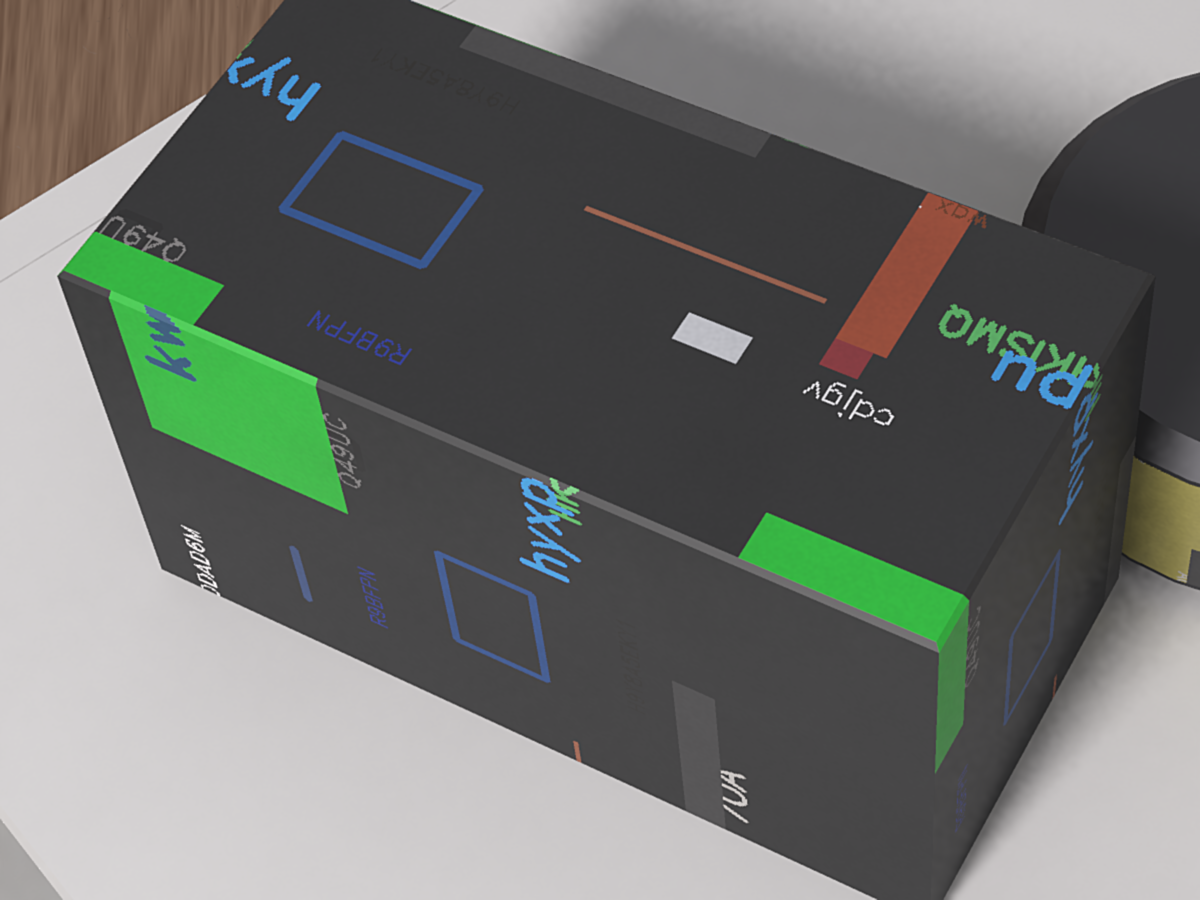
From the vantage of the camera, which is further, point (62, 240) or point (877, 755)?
point (62, 240)

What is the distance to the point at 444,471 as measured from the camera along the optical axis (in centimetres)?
39.3

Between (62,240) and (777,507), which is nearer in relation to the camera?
(777,507)

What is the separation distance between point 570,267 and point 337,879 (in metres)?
0.100

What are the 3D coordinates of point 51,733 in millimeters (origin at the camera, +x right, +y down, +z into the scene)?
(-83, 43, 453)

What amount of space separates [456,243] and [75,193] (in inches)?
5.21

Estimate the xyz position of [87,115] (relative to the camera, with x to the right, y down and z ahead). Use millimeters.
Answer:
(-203, -132, 1180)

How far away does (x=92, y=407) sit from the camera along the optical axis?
19.24 inches

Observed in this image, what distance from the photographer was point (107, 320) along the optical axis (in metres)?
0.411

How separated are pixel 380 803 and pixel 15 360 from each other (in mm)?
108

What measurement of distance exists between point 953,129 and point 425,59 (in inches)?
4.72

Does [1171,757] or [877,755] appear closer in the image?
[877,755]

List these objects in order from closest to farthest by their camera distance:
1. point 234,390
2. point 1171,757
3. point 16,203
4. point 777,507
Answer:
point 777,507 → point 234,390 → point 1171,757 → point 16,203

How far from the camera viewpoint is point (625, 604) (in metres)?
0.396

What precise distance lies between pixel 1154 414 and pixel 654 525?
91mm

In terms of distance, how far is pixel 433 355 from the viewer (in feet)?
1.294

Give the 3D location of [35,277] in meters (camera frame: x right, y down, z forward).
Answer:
(-0.096, -0.029, 0.506)

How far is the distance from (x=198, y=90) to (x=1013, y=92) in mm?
713

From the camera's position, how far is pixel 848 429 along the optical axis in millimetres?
382

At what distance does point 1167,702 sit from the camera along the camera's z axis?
44.2 cm

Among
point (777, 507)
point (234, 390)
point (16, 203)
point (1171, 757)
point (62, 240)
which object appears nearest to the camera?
point (777, 507)

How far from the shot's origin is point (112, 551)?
47.2 cm

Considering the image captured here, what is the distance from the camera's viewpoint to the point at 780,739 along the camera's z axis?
15.85 inches
